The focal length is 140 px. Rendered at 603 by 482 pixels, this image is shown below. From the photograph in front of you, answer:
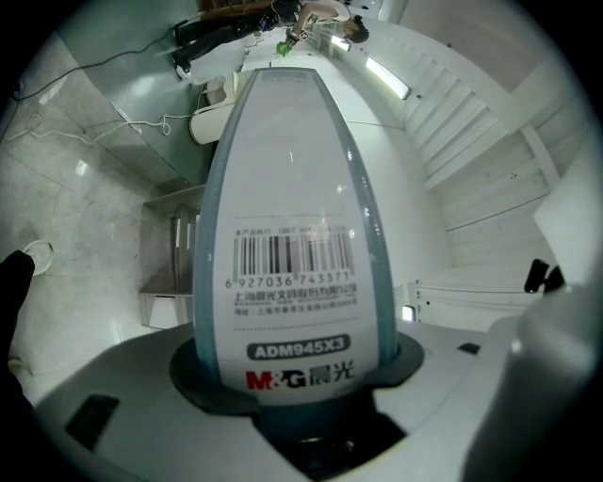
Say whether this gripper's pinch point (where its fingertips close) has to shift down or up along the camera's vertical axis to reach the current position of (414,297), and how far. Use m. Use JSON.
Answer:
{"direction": "down", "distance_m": 0.846}

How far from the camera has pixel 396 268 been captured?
1.175 m

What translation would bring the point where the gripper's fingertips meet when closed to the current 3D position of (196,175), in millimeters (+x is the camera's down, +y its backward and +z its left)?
(-647, -942, 969)

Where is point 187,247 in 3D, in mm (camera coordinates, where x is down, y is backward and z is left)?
(48, -892, 859)

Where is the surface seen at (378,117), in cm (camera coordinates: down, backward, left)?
(-187.6, -159.6, -115.1)

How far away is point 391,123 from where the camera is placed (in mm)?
1589

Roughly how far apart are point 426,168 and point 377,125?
897mm

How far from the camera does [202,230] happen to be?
0.206 ft

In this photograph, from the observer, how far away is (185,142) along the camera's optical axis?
854 millimetres

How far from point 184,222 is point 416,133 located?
2.946 m

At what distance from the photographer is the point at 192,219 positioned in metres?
0.970

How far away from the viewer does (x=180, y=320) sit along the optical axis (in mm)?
603

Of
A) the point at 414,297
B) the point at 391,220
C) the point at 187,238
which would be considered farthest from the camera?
the point at 414,297

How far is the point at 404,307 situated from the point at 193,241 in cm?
248.3

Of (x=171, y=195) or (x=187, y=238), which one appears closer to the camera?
(x=171, y=195)

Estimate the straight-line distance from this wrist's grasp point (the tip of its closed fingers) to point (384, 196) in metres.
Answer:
1.551

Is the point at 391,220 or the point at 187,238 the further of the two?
the point at 391,220

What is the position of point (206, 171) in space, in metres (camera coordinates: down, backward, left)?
(-0.711, -1.222, 0.982)

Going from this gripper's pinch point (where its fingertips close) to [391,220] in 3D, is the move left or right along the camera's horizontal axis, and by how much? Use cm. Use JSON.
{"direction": "right", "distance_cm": 86.9}

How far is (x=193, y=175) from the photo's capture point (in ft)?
3.316

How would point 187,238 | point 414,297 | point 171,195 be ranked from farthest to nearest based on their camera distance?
point 414,297 > point 187,238 > point 171,195

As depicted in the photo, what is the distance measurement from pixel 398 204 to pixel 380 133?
1.105m

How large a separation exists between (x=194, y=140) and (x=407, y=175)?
2316 mm

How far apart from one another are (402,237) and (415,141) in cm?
158.4

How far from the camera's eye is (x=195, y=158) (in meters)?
1.025

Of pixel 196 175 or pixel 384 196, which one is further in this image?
pixel 384 196

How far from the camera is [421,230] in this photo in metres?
1.274
